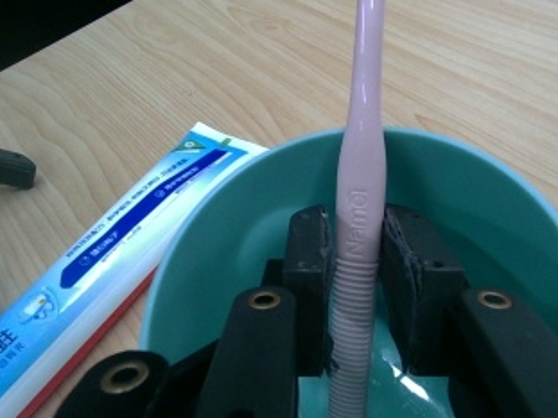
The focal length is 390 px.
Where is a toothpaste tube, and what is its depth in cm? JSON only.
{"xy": [2, 375], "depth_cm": 15.3}
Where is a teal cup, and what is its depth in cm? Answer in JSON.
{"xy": [505, 230], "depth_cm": 9.5}
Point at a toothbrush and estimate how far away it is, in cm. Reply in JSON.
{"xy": [361, 174], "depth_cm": 8.9}
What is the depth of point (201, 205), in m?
0.092
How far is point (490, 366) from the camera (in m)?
0.056
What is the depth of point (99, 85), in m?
0.310
